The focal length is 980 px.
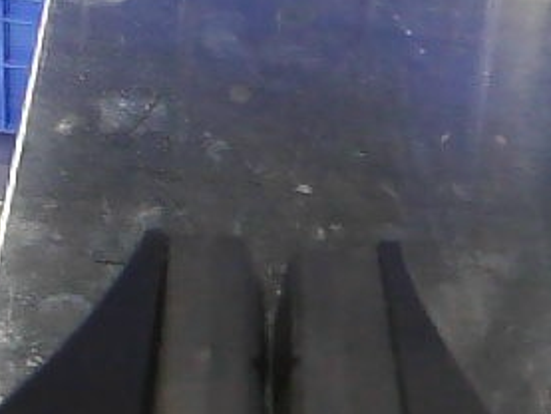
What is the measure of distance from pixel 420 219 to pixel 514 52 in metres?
0.098

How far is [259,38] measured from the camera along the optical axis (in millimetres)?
367

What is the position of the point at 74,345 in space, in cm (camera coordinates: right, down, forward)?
(-1.9, 1.3, 9.5)

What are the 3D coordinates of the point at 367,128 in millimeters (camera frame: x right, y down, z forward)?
(33, -28, 353)

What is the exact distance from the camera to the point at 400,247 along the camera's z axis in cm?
32.3

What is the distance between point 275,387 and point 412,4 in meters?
0.315

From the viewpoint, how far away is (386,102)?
362 mm

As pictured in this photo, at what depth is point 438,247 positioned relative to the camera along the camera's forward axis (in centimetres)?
33.0

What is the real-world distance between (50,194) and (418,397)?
0.236m

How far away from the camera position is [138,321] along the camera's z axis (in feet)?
0.328

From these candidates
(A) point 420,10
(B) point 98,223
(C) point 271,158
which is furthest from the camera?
(A) point 420,10

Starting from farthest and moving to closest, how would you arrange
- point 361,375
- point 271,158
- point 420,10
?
point 420,10 > point 271,158 > point 361,375

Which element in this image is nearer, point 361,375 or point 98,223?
point 361,375

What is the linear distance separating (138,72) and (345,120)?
7.6 centimetres

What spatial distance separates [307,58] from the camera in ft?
1.203

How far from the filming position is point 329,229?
0.325 metres

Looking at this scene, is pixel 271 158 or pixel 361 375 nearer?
pixel 361 375

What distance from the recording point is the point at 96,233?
30.6 cm

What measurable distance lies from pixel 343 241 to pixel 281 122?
5.2 cm

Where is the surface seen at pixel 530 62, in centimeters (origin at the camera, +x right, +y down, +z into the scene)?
(10.1, -5.7, 39.0)

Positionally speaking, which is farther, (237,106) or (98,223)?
(237,106)

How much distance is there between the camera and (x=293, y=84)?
1.174 feet

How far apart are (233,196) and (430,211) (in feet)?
0.222
